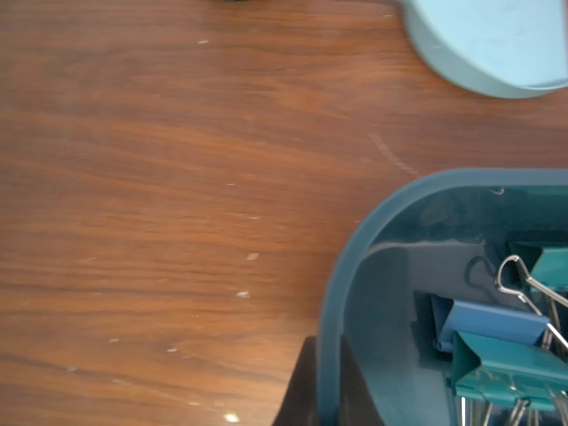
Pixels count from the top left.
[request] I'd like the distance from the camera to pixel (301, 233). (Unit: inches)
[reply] I'd say 6.7 in.
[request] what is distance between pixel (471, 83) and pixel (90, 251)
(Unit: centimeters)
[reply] 30.7 cm or so.
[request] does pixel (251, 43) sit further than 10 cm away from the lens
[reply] Yes
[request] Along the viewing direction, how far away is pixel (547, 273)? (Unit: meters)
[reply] Maybe 0.123 m.
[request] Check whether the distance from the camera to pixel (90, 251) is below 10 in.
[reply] Yes
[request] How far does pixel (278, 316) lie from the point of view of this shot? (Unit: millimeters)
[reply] 161 mm, roughly.
